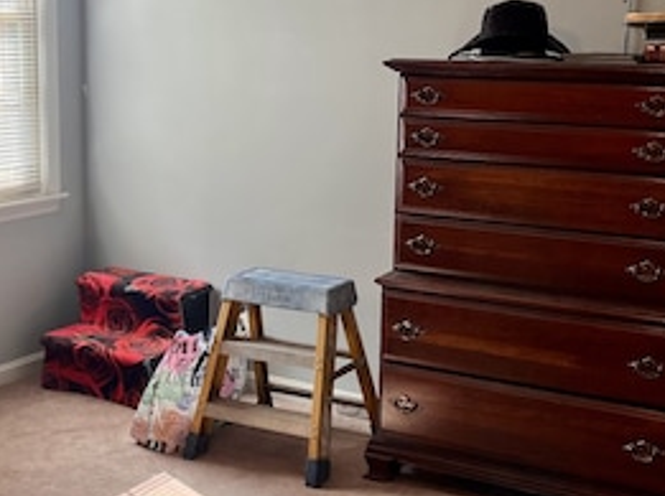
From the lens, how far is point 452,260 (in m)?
3.46

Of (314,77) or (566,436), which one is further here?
(314,77)

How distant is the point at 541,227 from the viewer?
3312 mm

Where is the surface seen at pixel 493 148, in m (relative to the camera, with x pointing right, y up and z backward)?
(0.46, 0.29, -3.33)

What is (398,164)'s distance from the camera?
11.5ft

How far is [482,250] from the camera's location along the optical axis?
3401 millimetres

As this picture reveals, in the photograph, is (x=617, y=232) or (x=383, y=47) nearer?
(x=617, y=232)

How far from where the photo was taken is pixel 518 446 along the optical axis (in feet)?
11.1

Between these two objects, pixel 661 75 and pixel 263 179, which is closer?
pixel 661 75

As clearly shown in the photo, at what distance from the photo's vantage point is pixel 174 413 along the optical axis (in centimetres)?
379

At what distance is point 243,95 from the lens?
4.29 meters

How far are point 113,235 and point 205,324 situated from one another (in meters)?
0.61

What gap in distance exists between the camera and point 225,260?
14.6 feet

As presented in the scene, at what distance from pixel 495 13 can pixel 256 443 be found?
5.30 ft

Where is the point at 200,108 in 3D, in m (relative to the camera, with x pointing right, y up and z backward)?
(-0.51, 0.54, -4.40)

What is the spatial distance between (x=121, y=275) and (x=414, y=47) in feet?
4.86

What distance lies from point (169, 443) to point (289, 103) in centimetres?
130

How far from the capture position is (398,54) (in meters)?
3.97

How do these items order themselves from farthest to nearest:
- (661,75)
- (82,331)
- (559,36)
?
1. (82,331)
2. (559,36)
3. (661,75)

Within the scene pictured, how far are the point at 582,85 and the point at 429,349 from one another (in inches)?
35.2

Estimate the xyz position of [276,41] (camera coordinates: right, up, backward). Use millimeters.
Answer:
(-207, 759, -4188)

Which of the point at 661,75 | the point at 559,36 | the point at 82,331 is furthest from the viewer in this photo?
the point at 82,331

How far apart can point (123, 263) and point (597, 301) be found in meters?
2.14
